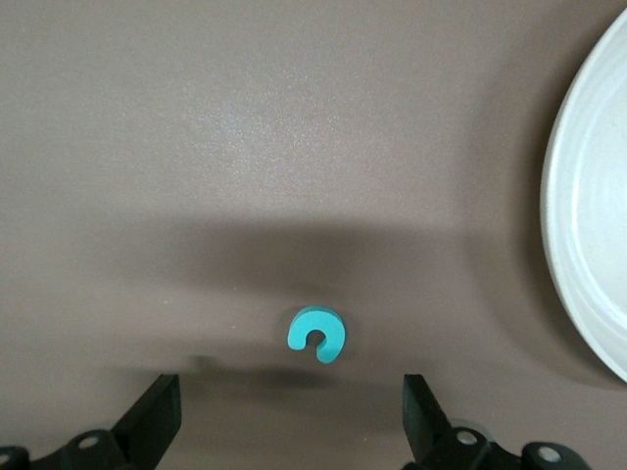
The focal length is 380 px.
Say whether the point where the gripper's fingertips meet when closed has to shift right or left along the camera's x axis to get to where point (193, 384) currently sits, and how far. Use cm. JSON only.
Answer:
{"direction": "left", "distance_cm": 4.7}

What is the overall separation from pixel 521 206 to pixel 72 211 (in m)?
0.201

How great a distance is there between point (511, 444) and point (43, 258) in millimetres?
238

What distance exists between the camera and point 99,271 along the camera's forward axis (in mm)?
166

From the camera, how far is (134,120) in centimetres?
16.0

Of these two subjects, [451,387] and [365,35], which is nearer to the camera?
[365,35]

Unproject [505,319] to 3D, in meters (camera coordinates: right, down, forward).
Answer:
(0.090, 0.039, 0.181)

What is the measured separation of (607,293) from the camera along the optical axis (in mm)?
174

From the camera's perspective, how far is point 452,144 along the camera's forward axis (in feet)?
0.556

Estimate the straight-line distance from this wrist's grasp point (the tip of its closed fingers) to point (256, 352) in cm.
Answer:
2.3

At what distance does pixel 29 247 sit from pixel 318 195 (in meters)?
0.127

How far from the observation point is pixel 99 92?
6.20 inches

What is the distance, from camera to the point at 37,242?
163 millimetres

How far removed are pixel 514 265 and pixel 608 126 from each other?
0.071m

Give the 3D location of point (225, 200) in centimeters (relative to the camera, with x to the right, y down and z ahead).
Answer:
(-4.0, -1.7, 16.6)

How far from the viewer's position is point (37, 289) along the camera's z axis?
165mm

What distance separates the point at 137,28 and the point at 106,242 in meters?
0.091

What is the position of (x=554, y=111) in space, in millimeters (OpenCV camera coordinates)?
(108, -58, 170)

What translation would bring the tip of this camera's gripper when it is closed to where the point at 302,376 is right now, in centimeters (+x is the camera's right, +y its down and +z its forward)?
(0.4, 0.2, 1.3)

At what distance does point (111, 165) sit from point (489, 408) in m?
0.209

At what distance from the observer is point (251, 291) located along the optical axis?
171 millimetres

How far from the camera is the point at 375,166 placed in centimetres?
16.8

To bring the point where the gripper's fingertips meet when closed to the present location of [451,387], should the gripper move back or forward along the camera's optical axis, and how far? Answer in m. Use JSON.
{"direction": "forward", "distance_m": 0.019}
